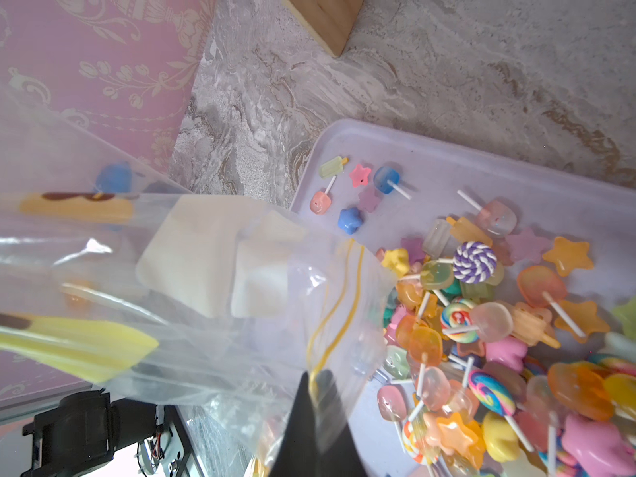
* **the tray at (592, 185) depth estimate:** 156 millimetres
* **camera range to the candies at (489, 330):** 163 millimetres
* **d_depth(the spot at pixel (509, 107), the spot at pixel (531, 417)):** 44 millimetres
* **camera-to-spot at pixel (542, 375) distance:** 149 millimetres
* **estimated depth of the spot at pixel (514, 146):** 188 millimetres
